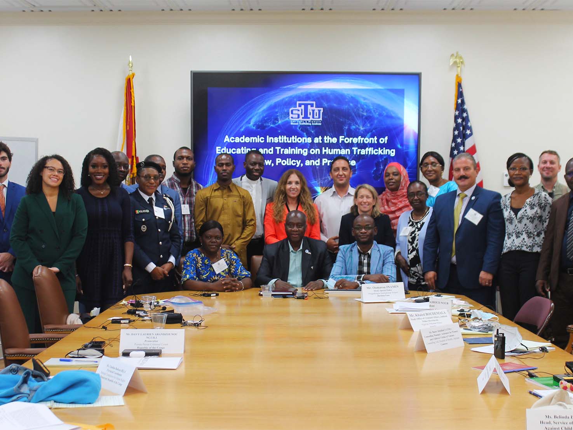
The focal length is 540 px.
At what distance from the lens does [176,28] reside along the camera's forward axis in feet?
21.0

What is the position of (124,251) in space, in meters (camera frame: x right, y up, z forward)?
(-1.37, -0.31, 4.60)

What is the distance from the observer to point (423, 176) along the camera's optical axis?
631cm

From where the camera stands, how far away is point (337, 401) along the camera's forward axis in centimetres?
181

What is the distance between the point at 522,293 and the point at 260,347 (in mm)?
2860

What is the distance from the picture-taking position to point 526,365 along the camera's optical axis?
7.26 ft

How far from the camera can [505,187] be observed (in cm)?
635

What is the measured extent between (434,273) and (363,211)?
0.85 metres

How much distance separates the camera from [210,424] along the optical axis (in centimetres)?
163

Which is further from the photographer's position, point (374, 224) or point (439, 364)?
point (374, 224)

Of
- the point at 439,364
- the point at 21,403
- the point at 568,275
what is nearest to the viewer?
the point at 21,403

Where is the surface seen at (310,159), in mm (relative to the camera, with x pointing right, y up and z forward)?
(284, 646, 6291)

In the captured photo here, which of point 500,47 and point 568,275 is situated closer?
point 568,275

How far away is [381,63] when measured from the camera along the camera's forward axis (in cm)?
640

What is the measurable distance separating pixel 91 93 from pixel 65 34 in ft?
2.49

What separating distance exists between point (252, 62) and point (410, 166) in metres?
2.22

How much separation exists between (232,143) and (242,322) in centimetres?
351

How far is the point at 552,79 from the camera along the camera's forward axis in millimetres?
6359

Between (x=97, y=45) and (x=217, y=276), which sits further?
(x=97, y=45)

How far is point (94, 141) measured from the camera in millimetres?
6470

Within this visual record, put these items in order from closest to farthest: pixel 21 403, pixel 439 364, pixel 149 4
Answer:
1. pixel 21 403
2. pixel 439 364
3. pixel 149 4

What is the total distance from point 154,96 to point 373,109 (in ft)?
8.46

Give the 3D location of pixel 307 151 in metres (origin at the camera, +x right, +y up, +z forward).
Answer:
(0.24, 0.74, 6.28)
